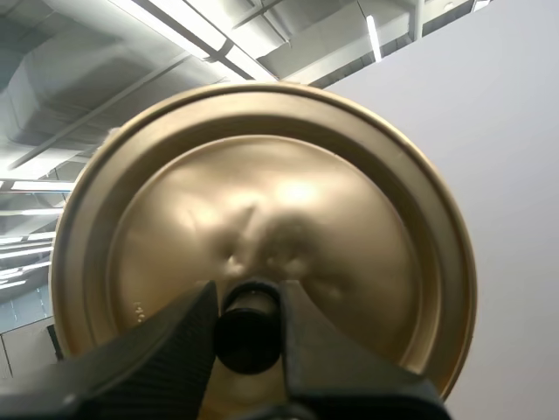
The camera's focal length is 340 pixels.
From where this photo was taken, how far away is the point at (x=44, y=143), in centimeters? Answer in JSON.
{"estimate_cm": 361.1}
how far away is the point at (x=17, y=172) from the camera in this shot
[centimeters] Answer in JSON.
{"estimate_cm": 397.0}
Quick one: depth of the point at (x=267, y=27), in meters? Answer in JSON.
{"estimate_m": 2.789}
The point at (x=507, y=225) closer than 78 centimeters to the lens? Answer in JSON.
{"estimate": true}
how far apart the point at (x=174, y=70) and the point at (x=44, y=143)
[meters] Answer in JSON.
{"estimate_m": 1.677}
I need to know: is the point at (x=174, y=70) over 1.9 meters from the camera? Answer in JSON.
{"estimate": true}
